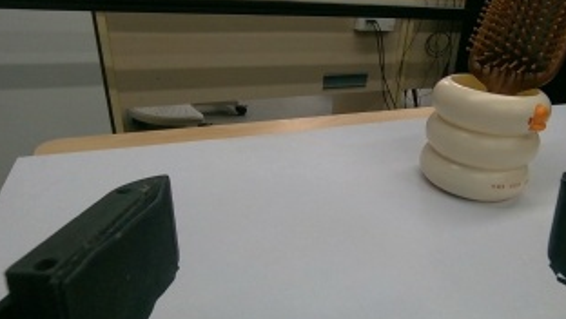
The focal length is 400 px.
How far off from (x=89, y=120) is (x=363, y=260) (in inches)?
51.45

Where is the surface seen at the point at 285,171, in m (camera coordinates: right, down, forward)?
(0.003, 0.012, 0.390)

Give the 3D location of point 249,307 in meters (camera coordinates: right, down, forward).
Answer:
(-0.019, 0.087, 0.232)

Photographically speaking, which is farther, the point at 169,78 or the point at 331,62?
the point at 331,62

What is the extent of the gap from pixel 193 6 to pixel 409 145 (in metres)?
0.810

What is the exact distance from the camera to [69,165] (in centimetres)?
38.8

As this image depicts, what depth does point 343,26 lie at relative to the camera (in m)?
1.541

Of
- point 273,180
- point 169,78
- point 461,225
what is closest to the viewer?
point 461,225

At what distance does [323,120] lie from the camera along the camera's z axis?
22.58 inches

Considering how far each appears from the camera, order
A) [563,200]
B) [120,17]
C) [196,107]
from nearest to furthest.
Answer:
[563,200] → [120,17] → [196,107]

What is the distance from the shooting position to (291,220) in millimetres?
315

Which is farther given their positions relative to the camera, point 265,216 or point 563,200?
point 265,216

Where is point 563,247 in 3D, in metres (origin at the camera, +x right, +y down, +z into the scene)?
(0.062, 0.020, 0.081)

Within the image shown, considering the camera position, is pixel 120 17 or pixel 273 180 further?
pixel 120 17

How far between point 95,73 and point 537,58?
129.3 centimetres

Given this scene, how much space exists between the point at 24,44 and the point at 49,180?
1063 mm

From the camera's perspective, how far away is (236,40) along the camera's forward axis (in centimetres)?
144.5

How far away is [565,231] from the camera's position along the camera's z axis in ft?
0.263

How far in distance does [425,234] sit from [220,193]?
17.6cm

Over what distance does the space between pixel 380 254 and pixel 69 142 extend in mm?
389

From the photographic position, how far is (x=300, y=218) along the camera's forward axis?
0.317 m

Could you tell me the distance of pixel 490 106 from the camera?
0.306 m

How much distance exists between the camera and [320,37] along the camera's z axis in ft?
5.043
